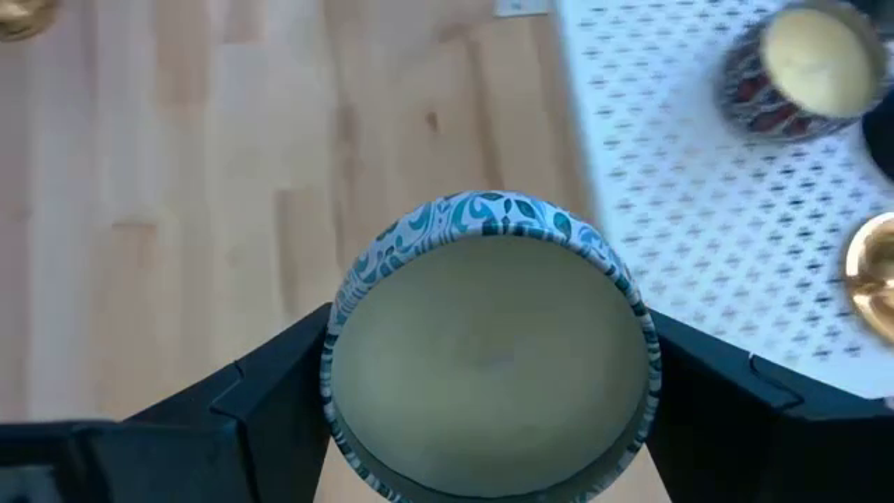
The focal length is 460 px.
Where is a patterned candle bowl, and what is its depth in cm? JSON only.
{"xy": [492, 369], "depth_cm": 8.7}
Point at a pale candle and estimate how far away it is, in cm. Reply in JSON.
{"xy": [815, 53], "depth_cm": 19.9}
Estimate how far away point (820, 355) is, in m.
0.208
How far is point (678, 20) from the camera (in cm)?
23.1
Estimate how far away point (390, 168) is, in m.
0.347
